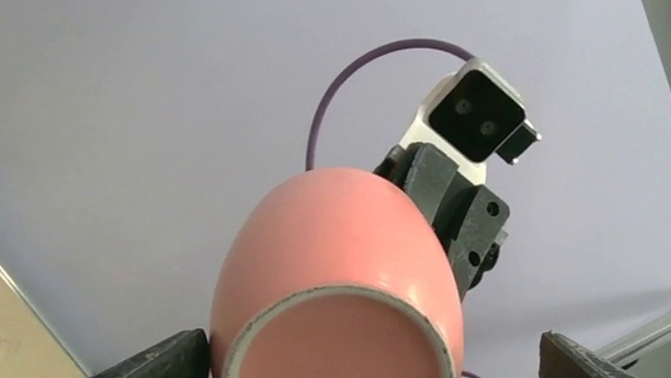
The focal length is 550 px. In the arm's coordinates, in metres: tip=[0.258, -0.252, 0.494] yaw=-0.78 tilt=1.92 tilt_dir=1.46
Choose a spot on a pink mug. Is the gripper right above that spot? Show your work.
Pink mug: pixel (334, 317)
Going straight down, the gripper lands at: (372, 340)
Offset right in the picture ~ -0.013 m
Offset up in the picture ~ -0.020 m (measured in the arm's xy plane; from this camera angle, the point appears above the landing spot)
Picture right, in the arm's axes = (cos(yaw), sin(yaw)) = (cos(-0.78), sin(-0.78)) = (0.711, -0.703)
Picture up, in the arm's axes = (-sin(yaw), cos(yaw)) = (0.703, 0.711)
Move = offset right * picture right + offset up * picture up = -0.013 * (0.711, -0.703) + (-0.020) * (0.703, 0.711) = (-0.023, -0.005) m
New position = tip + move = (0.258, -0.252) + (-0.023, -0.005) = (0.235, -0.257) m
Length of the move = sqrt((-0.023)**2 + (-0.005)**2) = 0.024 m
Lined up (within 0.02 m)? 0.024 >= 0.02, so no
